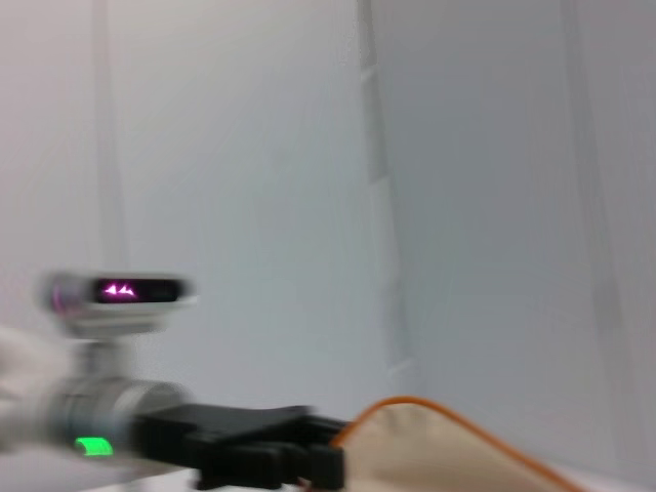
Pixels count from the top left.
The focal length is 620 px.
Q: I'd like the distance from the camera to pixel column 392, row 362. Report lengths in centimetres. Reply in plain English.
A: In camera coordinates, pixel column 392, row 362 has a depth of 101 cm.
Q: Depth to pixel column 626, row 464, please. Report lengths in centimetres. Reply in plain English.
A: From the lens, pixel column 626, row 464 is about 71 cm away.
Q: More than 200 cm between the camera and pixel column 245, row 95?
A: No.
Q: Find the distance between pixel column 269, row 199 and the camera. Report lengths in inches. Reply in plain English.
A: From the lens, pixel column 269, row 199 is about 37 in away.
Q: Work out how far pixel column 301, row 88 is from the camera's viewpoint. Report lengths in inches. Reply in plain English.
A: Pixel column 301, row 88 has a depth from the camera of 38 in.
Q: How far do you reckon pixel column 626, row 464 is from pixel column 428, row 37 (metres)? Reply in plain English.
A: The real-world distance between pixel column 626, row 464 and pixel column 428, row 37 is approximately 0.62 m.
